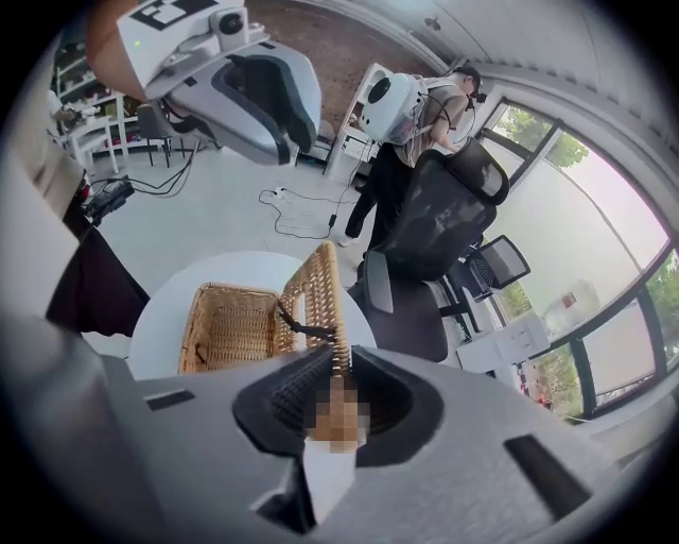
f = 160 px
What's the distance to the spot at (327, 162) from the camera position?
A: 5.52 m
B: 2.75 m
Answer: B: 2.75 m
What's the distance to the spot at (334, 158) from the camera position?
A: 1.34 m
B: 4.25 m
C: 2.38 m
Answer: C: 2.38 m
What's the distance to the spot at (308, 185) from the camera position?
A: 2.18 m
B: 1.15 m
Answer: A: 2.18 m
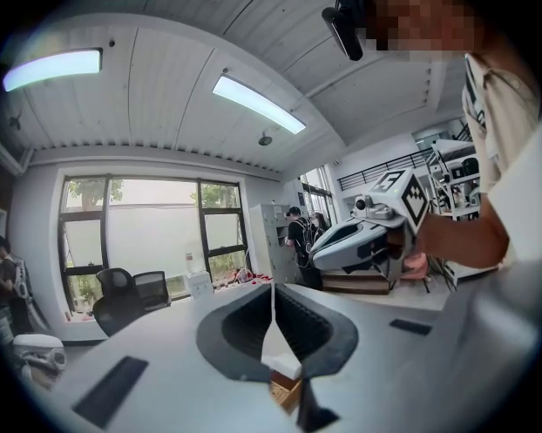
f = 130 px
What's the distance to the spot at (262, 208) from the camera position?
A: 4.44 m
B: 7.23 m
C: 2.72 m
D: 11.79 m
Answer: C: 2.72 m
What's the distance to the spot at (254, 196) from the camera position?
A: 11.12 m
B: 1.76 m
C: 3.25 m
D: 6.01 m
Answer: C: 3.25 m
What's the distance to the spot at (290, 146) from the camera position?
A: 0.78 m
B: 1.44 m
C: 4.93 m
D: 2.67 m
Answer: D: 2.67 m
